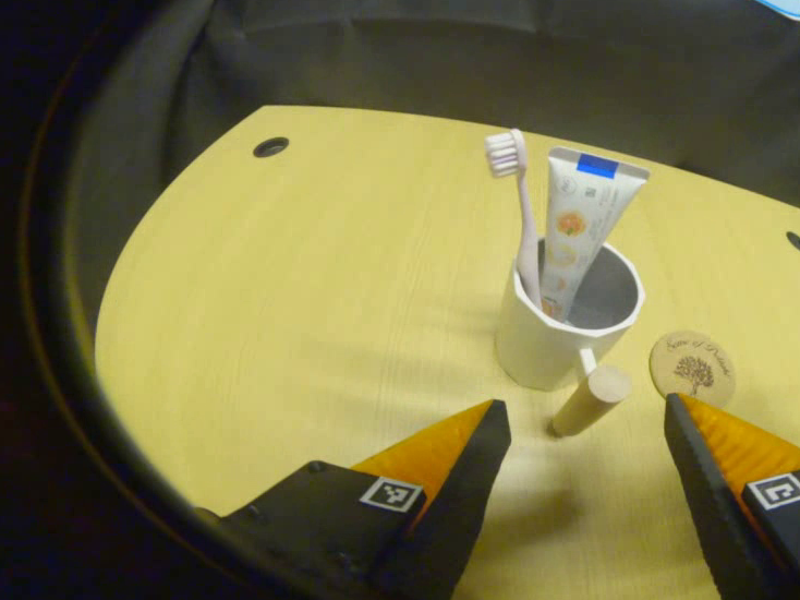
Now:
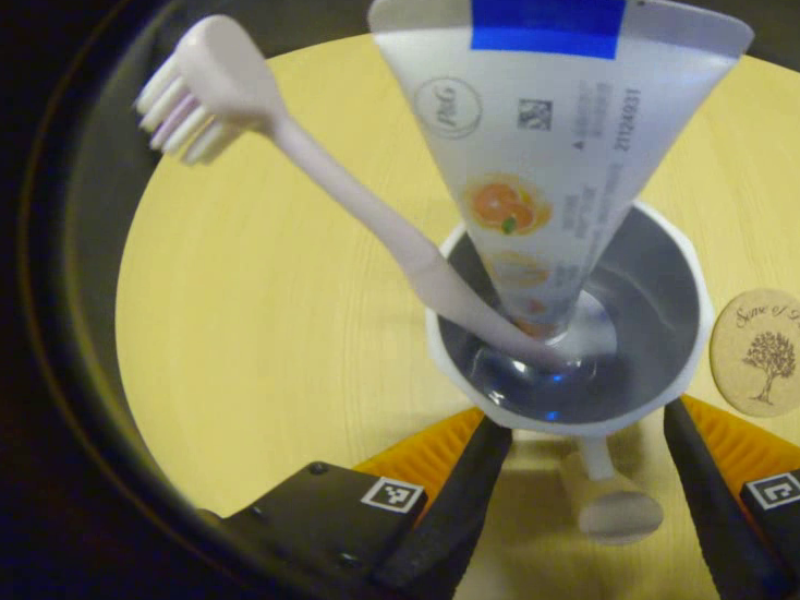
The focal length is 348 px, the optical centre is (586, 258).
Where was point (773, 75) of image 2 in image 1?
[701, 183]
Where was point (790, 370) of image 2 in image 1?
[710, 382]
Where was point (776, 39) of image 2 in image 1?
[712, 154]
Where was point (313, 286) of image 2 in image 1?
[366, 292]
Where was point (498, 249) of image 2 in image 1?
[561, 242]
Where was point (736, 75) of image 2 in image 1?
[675, 188]
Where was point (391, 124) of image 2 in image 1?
[432, 194]
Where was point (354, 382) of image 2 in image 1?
[394, 362]
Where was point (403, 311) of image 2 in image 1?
[441, 317]
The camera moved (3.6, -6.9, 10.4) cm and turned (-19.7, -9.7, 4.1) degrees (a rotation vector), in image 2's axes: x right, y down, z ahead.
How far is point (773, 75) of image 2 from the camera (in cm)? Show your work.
In image 1: (701, 183)
Lens distortion: too large to triangulate
Depth by eye: about 36.4 cm
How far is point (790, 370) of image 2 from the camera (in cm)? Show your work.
In image 1: (710, 382)
Lens distortion: too large to triangulate
Depth by eye: about 20.2 cm
